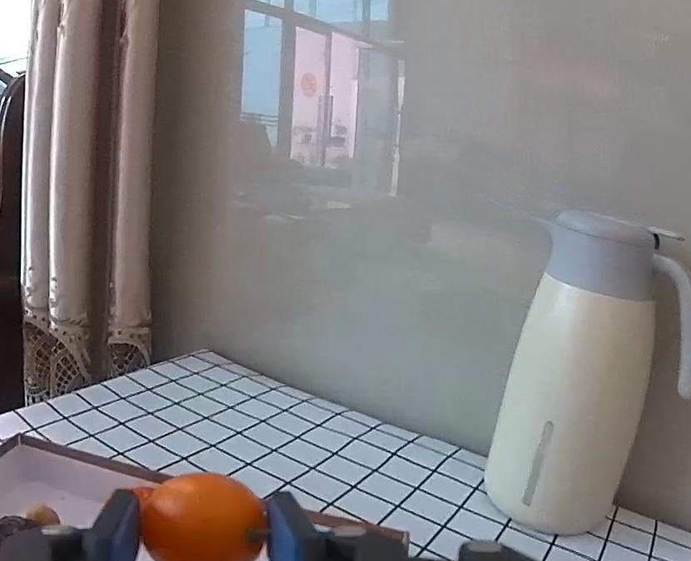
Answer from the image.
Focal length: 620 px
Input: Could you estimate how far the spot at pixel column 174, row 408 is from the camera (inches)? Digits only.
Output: 26.1
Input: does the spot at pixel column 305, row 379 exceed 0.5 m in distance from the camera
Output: yes
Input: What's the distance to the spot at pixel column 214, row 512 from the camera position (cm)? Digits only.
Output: 12.2
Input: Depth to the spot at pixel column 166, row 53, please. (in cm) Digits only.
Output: 84.4
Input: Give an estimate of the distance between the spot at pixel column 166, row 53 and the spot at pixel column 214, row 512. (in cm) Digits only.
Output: 84.8
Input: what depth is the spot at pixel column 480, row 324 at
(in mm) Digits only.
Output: 655
